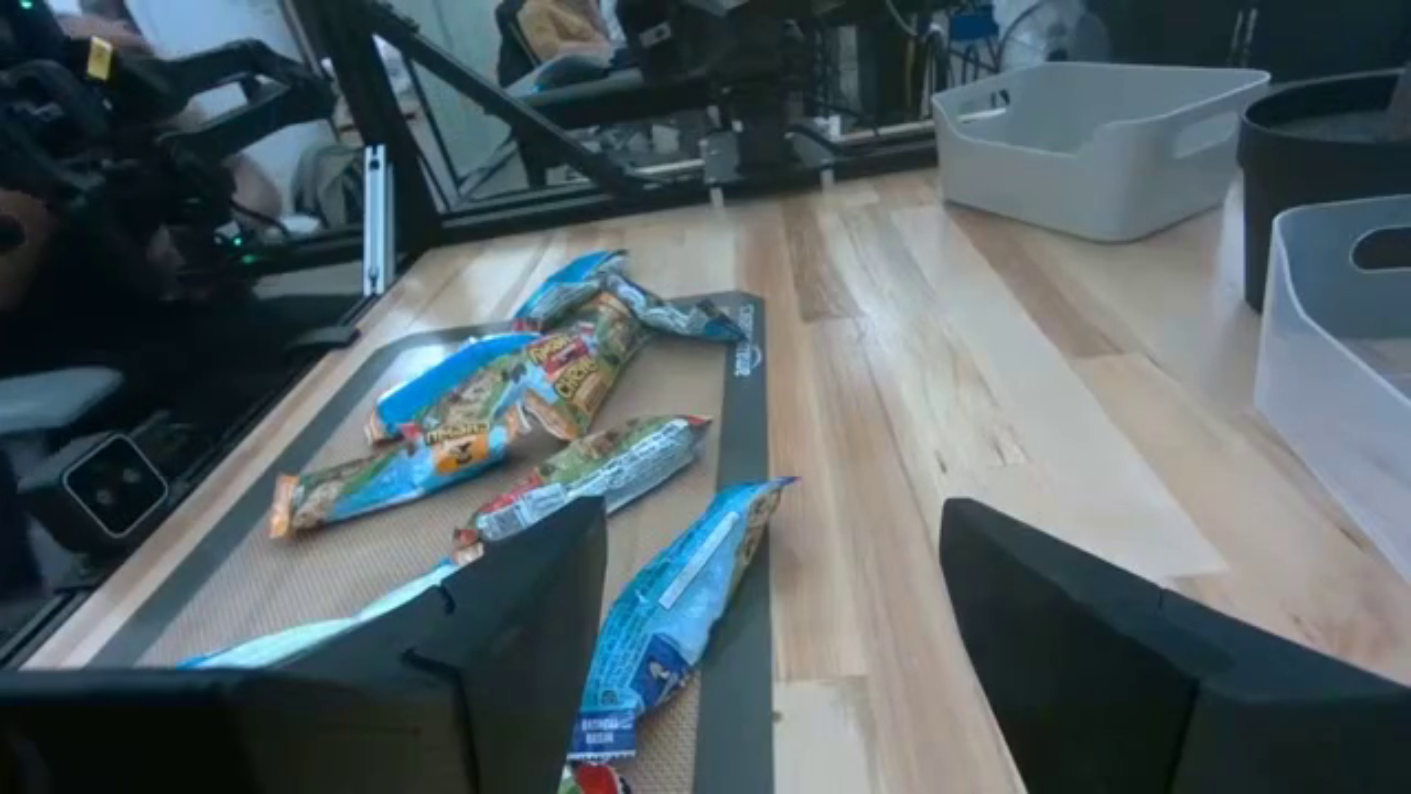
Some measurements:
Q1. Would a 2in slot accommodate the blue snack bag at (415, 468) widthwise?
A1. Yes

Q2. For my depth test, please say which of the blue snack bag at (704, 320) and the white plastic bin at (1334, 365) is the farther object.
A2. The blue snack bag

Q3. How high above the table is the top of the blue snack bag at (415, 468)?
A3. Approximately 1in

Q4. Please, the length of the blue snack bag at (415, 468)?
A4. Approximately 5in

